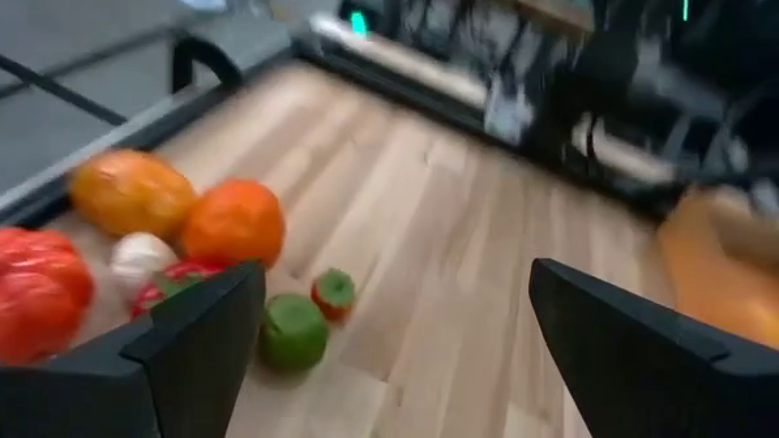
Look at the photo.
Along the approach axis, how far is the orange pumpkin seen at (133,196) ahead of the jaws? For the fingertips to be even with the orange pumpkin seen at (133,196), the arm must advance 18cm.
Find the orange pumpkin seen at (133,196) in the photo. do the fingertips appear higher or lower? In the photo, the fingertips appear lower than the orange pumpkin seen at (133,196).
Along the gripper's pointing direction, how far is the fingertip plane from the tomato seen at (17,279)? Ignoring sideways offset, the tomato seen at (17,279) is ahead of the fingertips along the approach axis by 10cm.
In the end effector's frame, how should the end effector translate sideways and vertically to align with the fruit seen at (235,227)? The in-plane displacement from the gripper axis to the fruit seen at (235,227) amounts to 10cm left and 5cm down.
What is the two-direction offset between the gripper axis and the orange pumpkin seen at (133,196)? The sideways and vertical offset from the gripper's axis to the orange pumpkin seen at (133,196) is 17cm left and 4cm down.
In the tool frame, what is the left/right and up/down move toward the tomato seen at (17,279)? To center the tomato seen at (17,279) on the tool axis, the gripper moves 19cm left and 6cm down.
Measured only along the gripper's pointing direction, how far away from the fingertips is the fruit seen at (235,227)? The fingertips would draw level with the fruit seen at (235,227) after a forward move of 17cm.
